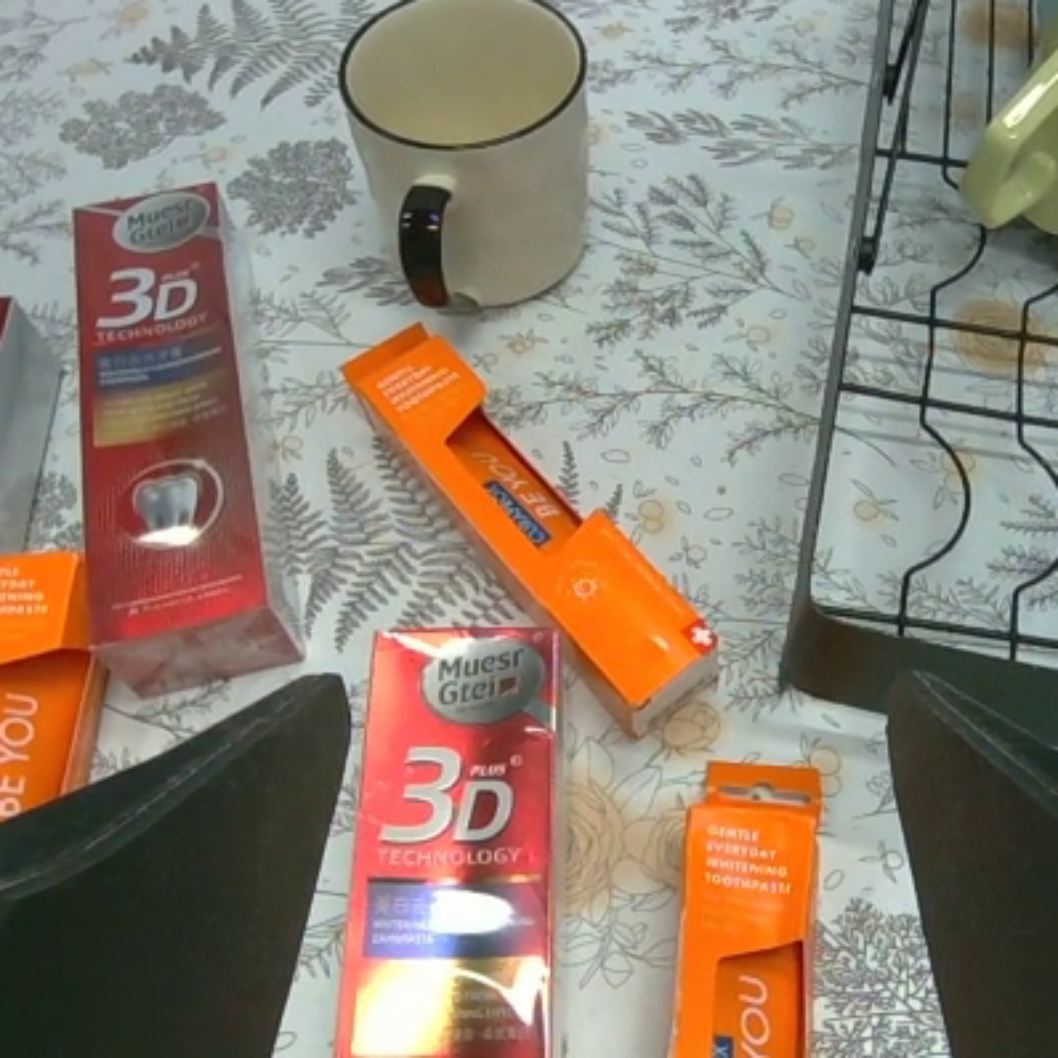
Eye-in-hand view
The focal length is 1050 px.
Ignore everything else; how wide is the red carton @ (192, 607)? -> ~5.8 cm
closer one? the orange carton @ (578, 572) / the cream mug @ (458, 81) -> The orange carton
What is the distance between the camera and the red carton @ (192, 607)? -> ~32.0 cm
